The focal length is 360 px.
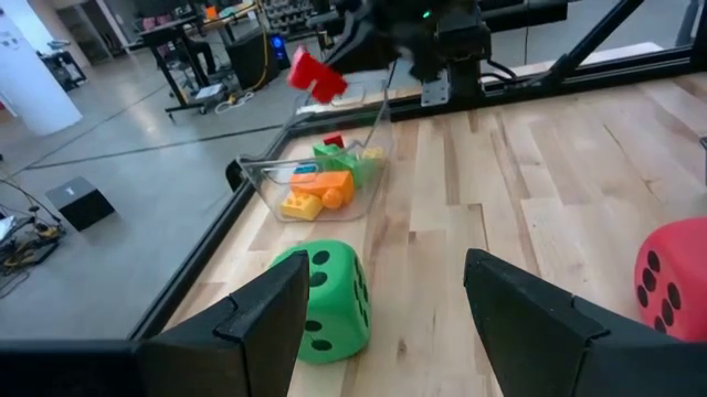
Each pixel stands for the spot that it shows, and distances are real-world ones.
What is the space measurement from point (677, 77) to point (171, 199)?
2894 mm

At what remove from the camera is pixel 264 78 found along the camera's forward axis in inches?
172.01

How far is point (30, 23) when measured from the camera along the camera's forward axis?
5045 mm

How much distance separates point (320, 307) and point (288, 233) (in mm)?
229

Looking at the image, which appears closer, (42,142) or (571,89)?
(571,89)

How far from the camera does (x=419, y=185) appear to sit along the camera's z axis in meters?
0.504

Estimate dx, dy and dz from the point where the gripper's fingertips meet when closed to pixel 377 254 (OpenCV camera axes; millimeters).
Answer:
(14, 42, 307)

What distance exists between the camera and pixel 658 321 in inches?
9.30

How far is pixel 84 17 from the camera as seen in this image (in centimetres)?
538.2

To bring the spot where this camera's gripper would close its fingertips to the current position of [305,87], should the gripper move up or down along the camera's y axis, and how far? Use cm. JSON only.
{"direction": "up", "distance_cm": 14.6}

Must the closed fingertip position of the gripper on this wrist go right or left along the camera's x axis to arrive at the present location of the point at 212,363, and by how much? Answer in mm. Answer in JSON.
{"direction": "left", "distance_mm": 30}

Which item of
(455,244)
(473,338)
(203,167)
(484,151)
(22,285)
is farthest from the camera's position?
(203,167)

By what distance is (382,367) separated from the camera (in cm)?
30.2

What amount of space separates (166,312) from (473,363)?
0.337 meters

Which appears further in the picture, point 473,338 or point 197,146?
point 197,146

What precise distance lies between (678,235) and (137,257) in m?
2.558

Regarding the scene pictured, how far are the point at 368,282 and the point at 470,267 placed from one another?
0.290 m

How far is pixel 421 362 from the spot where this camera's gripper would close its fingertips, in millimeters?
225

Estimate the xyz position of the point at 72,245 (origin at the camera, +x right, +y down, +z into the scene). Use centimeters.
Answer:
(-204.9, 31.4, 254.9)

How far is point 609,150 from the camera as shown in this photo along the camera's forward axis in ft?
1.506

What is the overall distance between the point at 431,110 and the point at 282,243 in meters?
0.382

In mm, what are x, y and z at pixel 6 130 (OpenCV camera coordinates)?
(-5332, -1084, 5391)

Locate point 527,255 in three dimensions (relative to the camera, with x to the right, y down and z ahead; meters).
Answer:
(0.172, 0.054, 0.359)

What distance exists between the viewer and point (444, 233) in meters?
0.415

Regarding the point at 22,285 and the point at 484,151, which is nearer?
the point at 484,151

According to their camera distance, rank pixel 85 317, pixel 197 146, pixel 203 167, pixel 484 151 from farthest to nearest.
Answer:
pixel 197 146, pixel 203 167, pixel 85 317, pixel 484 151

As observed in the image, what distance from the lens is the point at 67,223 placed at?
286.3 centimetres
